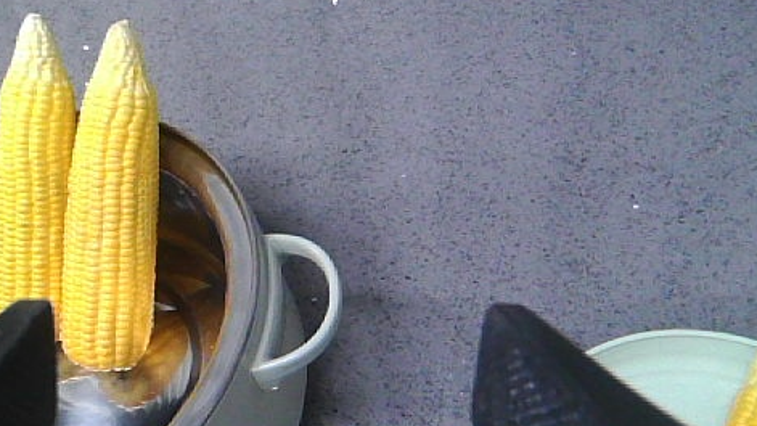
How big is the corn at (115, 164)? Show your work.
Actual size ≈ 17.8 cm
Endpoints: (103, 369), (125, 21)
Size in pixels = √((125 − 103)² + (369 − 21)²) = 349 px
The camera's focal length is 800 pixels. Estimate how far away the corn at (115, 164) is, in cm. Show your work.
Depth = focal length × actual size ÷ size in pixels = 800 × 17.8 ÷ 349 = 40.8 cm
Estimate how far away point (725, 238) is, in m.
0.475
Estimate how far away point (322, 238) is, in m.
0.532
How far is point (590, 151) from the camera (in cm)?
53.4
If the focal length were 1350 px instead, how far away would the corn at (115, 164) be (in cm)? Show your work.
Depth = focal length × actual size ÷ size in pixels = 1350 × 17.8 ÷ 349 = 68.9 cm
